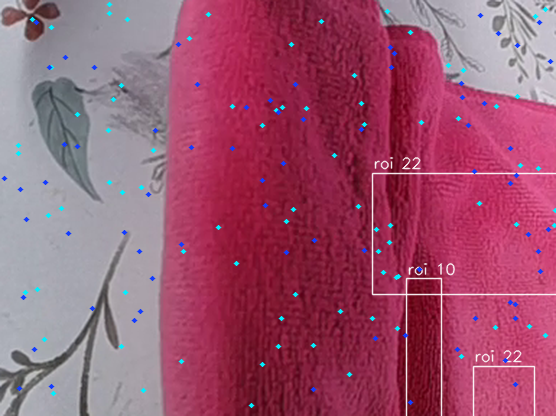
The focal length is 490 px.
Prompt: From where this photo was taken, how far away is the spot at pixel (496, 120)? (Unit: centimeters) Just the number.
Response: 15.2

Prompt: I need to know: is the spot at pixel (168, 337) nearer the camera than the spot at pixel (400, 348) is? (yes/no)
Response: yes

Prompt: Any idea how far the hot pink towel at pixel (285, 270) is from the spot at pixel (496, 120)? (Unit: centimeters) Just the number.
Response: 10.9

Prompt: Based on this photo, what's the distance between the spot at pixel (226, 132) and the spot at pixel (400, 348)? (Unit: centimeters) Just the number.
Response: 6.9

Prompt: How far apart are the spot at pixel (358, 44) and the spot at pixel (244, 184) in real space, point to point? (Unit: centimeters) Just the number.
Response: 3.9

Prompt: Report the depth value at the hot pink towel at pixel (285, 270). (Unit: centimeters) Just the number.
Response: 7.9

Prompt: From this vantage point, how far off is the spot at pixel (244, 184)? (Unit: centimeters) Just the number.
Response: 8.1

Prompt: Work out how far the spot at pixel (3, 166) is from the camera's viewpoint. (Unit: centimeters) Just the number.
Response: 9.8

